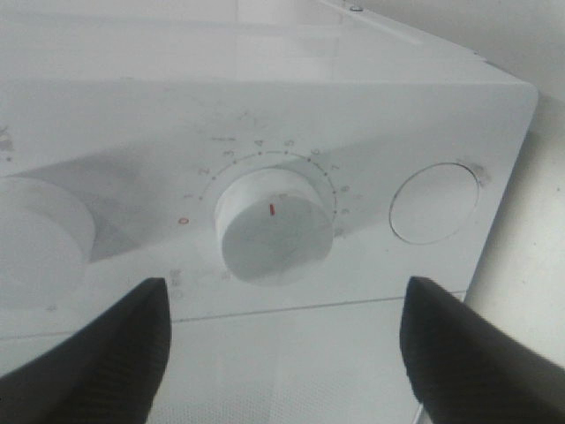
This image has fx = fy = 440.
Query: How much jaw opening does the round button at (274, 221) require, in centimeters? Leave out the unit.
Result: 3.5
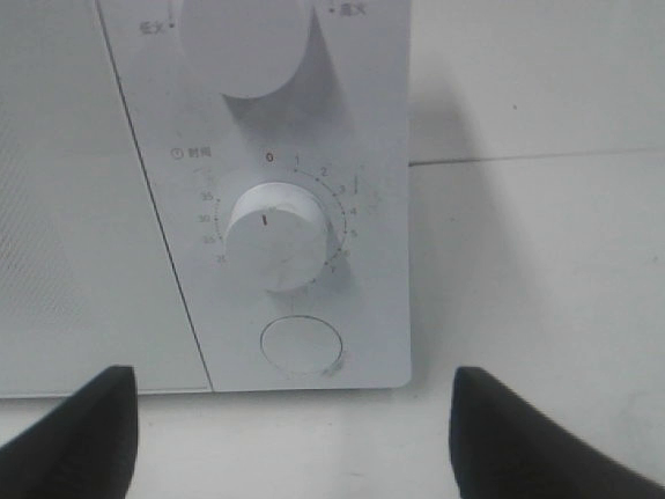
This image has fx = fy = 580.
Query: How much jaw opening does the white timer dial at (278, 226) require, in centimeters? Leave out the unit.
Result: 3.5
